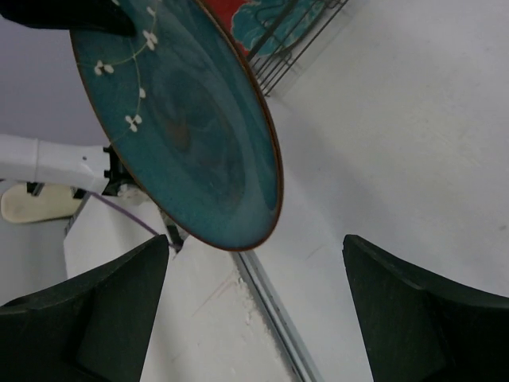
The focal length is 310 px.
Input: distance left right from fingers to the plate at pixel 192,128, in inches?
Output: I'd say 1.8 inches left.
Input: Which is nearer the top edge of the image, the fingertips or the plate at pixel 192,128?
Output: The plate at pixel 192,128 is nearer the top of the image than the fingertips.
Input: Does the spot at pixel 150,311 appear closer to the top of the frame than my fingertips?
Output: No.
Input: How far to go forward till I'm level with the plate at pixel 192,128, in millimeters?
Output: I'd say 106 millimeters.
